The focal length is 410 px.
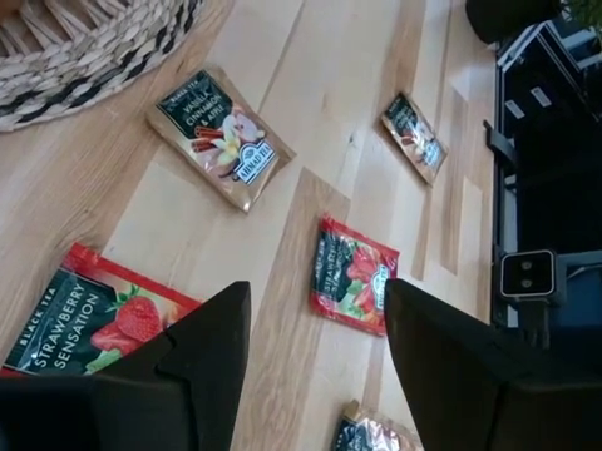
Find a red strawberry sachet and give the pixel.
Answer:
(87, 328)

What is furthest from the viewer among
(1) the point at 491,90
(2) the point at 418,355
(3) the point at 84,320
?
(1) the point at 491,90

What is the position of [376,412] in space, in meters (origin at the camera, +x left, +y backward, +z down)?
(-0.048, -0.259, 0.119)

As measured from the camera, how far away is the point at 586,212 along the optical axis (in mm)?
2168

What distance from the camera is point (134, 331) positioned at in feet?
0.586

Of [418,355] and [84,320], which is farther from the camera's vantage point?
[84,320]

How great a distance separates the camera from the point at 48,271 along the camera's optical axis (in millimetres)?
166

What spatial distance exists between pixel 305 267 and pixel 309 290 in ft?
0.046

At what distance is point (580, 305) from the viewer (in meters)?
1.377

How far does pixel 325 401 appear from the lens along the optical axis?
0.779 ft

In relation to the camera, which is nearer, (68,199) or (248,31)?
(68,199)

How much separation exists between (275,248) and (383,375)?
115 millimetres

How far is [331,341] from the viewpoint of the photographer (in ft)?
0.828

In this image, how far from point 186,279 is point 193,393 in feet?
0.487

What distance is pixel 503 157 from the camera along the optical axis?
0.470 meters

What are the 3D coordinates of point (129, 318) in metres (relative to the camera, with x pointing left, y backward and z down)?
(0.077, -0.179, 0.042)

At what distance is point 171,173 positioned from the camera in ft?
0.699

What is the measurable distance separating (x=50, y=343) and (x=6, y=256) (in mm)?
40
